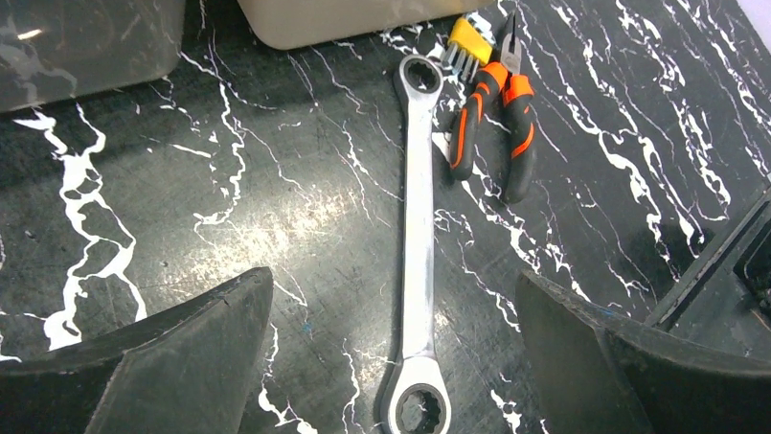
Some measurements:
1. Tell the distance of the fingers tips to the wrench. Measure in centimetres. Round it. Number only.
8
